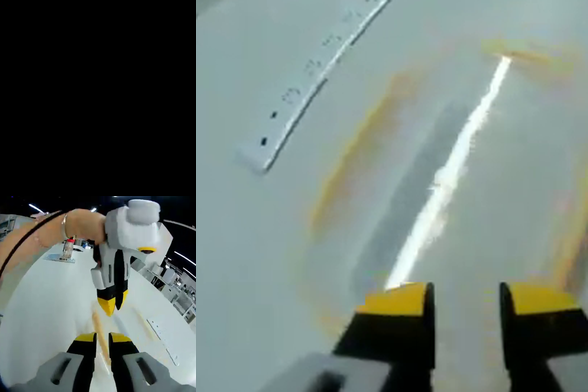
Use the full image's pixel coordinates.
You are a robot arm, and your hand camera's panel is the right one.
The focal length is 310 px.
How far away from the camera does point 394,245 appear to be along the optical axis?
0.24 meters

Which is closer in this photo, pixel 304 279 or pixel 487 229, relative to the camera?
pixel 487 229

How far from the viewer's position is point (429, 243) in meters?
0.23

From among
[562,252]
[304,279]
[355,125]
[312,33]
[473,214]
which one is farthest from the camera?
[312,33]

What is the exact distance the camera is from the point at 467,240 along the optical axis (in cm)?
22.1

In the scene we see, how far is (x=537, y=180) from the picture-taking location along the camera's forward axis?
214 millimetres

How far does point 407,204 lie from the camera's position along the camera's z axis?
0.25 metres

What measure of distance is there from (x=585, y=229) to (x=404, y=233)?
0.14 meters

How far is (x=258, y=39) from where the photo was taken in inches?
16.24

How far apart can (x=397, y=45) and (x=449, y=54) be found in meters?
0.06

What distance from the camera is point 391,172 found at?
259mm

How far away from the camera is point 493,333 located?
19.5cm

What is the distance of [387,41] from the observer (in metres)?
0.31

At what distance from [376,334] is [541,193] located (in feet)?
0.58

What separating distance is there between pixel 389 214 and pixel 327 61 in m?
0.21

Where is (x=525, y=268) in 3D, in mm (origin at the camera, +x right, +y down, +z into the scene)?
(92, 55, 201)

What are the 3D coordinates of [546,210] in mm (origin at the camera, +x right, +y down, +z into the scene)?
(113, 14, 206)

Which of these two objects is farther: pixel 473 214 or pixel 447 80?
pixel 447 80

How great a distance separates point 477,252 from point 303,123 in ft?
0.72

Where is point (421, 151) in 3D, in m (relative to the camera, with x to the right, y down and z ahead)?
(0.024, -0.038, 0.256)

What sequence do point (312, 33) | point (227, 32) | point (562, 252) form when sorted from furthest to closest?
point (227, 32)
point (312, 33)
point (562, 252)

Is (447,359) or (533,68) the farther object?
(533,68)

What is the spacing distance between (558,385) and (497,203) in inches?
7.07
